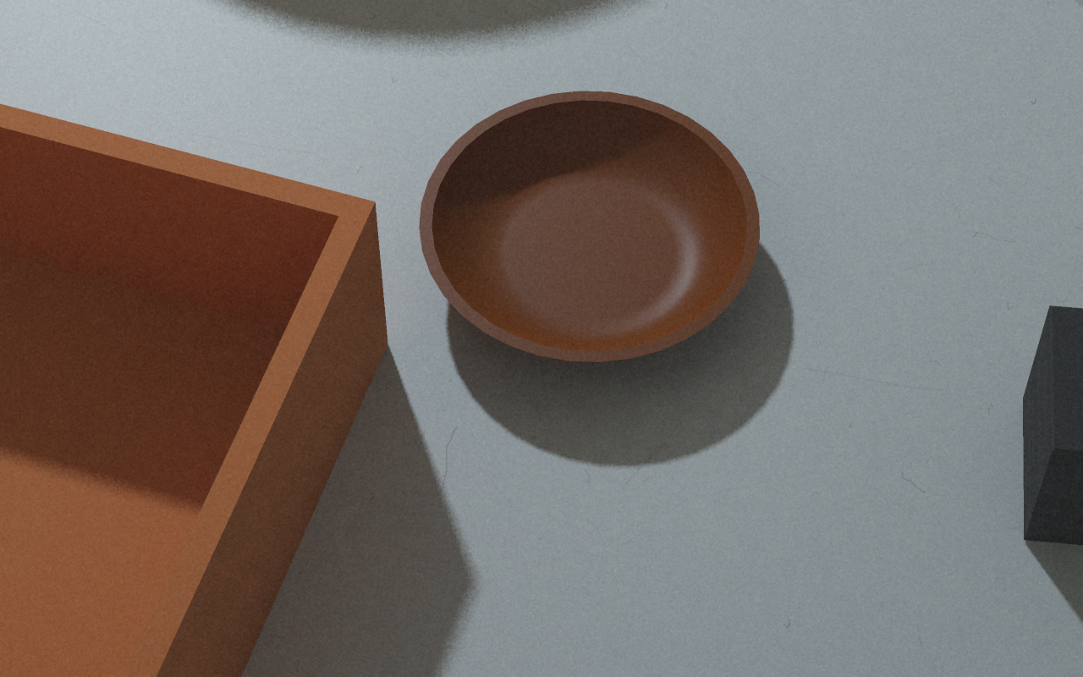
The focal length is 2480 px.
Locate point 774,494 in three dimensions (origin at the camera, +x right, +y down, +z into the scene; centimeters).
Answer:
(5.2, 3.5, 55.5)

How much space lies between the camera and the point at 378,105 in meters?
0.620

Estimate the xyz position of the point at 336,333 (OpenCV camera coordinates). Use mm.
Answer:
(-44, -1, 532)

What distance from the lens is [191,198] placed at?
0.545 metres

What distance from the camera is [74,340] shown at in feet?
1.888

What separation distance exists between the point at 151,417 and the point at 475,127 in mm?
105

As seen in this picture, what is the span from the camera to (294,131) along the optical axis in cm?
61.5

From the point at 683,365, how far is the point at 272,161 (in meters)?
0.116

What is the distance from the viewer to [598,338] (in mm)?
573

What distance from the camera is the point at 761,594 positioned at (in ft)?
1.775

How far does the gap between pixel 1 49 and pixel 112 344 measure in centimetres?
10.0

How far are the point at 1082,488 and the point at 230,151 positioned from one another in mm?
223

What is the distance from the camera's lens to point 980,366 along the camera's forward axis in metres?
0.575

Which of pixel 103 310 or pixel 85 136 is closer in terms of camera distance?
pixel 85 136

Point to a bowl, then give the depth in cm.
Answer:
[589, 226], 59.3 cm

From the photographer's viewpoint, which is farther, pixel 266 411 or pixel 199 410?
pixel 199 410

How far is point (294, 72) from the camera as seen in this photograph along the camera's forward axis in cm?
62.6

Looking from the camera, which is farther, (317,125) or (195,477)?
(317,125)
